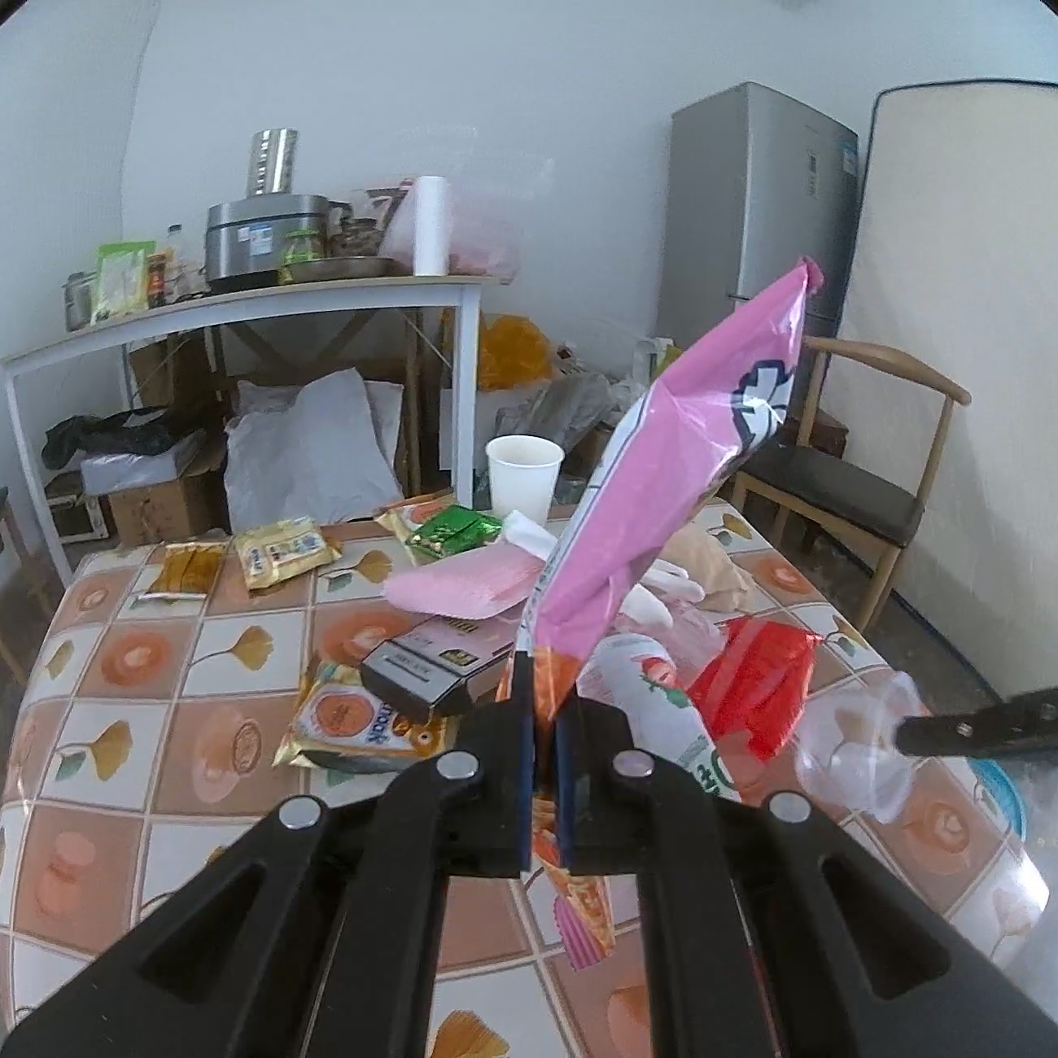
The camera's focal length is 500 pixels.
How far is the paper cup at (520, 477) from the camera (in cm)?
45.7
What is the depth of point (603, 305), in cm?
194.5
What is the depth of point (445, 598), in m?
0.310
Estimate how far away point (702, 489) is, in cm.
9.0
